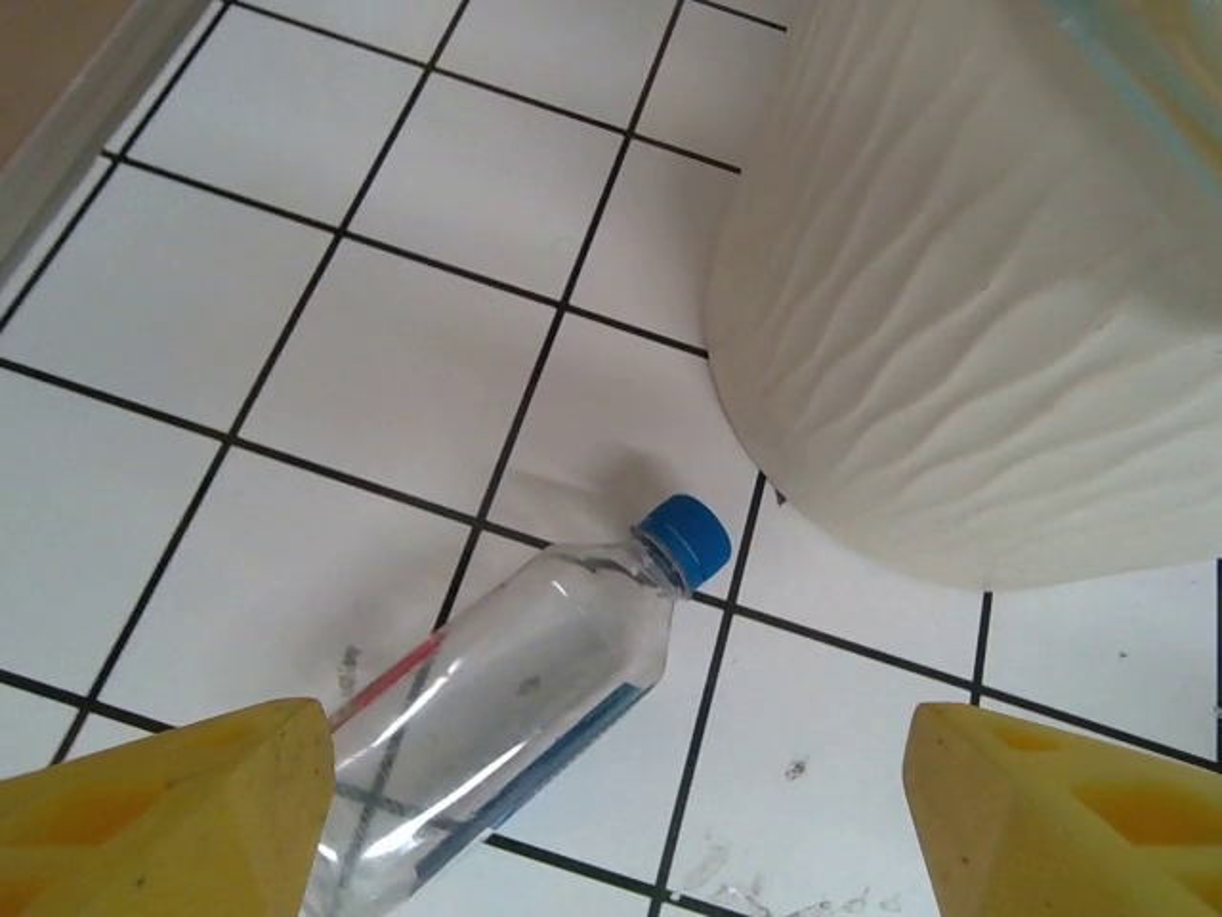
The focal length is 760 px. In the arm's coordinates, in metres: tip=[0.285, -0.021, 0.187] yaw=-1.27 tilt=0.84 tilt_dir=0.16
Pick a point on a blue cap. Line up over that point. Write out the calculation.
Blue cap: pixel (688, 541)
Going straight down, the gripper lands at: (543, 747)
Gap right in the picture ≈ 0.047 m
Gap up in the picture ≈ 0.064 m
Picture right, in the arm's axes = (cos(yaw), sin(yaw)) = (cos(-1.27), sin(-1.27)) = (0.296, -0.955)
Picture up, in the arm's axes = (-sin(yaw), cos(yaw)) = (0.955, 0.296)
Move = gap right · picture right + gap up · picture up = 0.047 · (0.296, -0.955) + 0.064 · (0.955, 0.296) = (0.075, -0.026) m
Target = tip + move = (0.285, -0.021) + (0.075, -0.026) = (0.360, -0.047) m
Length of the move = √(0.075² + (-0.026)²) = 0.079 m
Lined up before the move (within 0.02 m)? 0.079 ≥ 0.02, so no
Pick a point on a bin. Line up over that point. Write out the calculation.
Bin: pixel (955, 287)
Going straight down, the gripper lands at: (543, 747)
Gap right in the picture ≈ 0.077 m
Gap up in the picture ≈ 0.089 m
Picture right, in the arm's axes = (cos(yaw), sin(yaw)) = (cos(-1.27), sin(-1.27)) = (0.296, -0.955)
Picture up, in the arm's axes = (-sin(yaw), cos(yaw)) = (0.955, 0.296)
Move = gap right · picture right + gap up · picture up = 0.077 · (0.296, -0.955) + 0.089 · (0.955, 0.296) = (0.108, -0.047) m
Target = tip + move = (0.285, -0.021) + (0.108, -0.047) = (0.393, -0.068) m
Length of the move = √(0.108² + (-0.047)²) = 0.118 m
Lined up before the move (within 0.02 m)? 0.118 ≥ 0.02, so no
